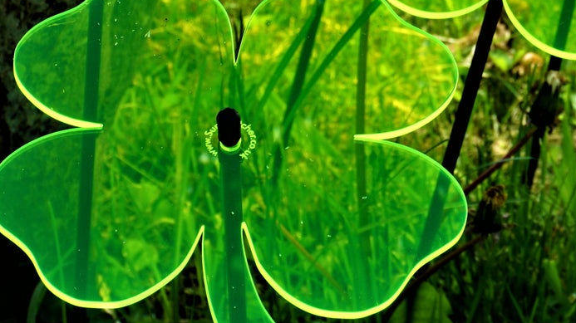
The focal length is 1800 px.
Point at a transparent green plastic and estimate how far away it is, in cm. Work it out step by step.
Location: (248, 191)
Endpoints: (14, 152), (458, 184)
Size in the image = sqrt((458 - 14)^2 + (184 - 152)^2) = 445 px
True size ≈ 19.0 cm
Depth = focal length * true size / size in the image = 1800 * 19.0 / 445 = 76.9 cm
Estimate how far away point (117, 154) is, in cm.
77.7
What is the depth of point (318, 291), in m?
0.730
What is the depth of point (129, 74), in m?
0.796
